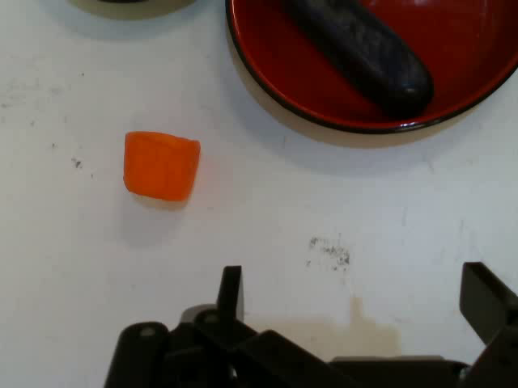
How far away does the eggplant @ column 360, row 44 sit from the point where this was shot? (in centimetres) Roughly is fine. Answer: 37 centimetres
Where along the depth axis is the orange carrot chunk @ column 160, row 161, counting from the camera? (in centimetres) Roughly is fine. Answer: 37 centimetres
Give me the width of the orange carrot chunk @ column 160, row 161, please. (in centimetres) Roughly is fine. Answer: 5 centimetres
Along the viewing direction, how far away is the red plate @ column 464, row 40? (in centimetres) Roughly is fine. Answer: 40 centimetres
